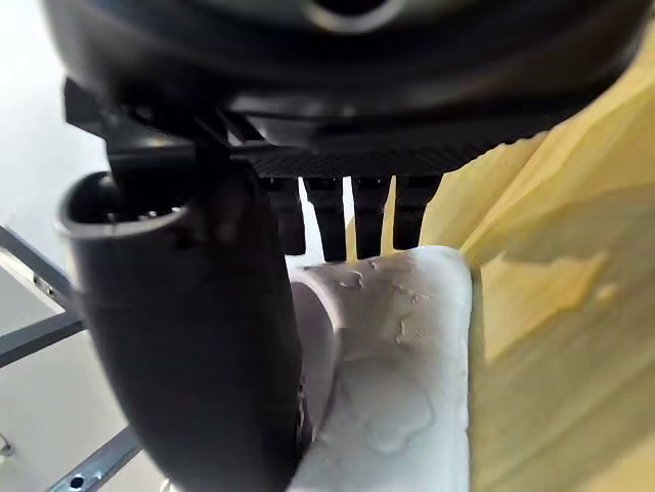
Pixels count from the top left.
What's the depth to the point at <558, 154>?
Around 13 centimetres.
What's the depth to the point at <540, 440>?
Around 7 centimetres.
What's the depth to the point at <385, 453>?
Around 7 centimetres.
